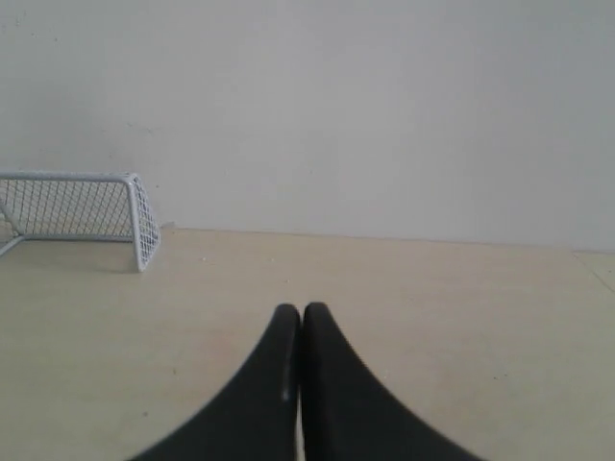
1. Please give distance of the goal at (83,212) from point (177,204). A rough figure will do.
126 mm
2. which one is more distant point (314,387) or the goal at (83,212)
the goal at (83,212)
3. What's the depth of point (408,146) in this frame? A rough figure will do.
643 mm
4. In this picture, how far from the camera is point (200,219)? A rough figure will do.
707 mm
